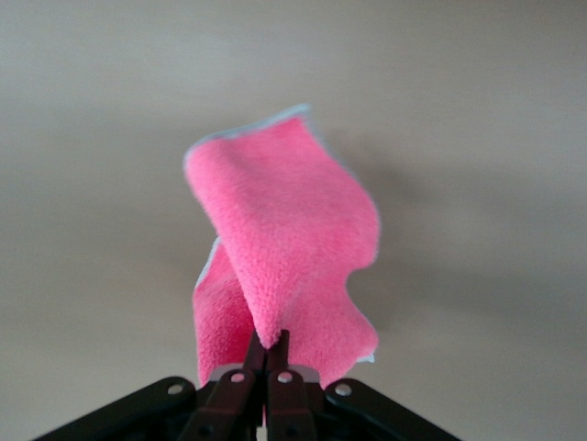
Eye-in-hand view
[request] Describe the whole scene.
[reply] A black gripper reaches in from the bottom edge, holding a fuzzy pink cloth with a pale blue edge between its jaws. The cloth is folded over and bunched. Behind it is a plain, blurry grey-beige surface with soft shadows.
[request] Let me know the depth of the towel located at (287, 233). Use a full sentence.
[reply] In camera coordinates, the towel located at (287, 233) has a depth of 161 mm.
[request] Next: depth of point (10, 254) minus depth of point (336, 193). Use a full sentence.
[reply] The front-to-back separation from point (336, 193) back to point (10, 254) is 219 mm.
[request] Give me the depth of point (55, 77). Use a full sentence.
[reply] The picture puts point (55, 77) at a depth of 343 mm.
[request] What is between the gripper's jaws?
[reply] A pink cloth
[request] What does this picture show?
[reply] It shows a pink cloth with light blue edging pinched in a black gripper against a plain greyish background.
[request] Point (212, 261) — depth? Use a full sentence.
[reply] The distance from the camera to point (212, 261) is 193 mm.
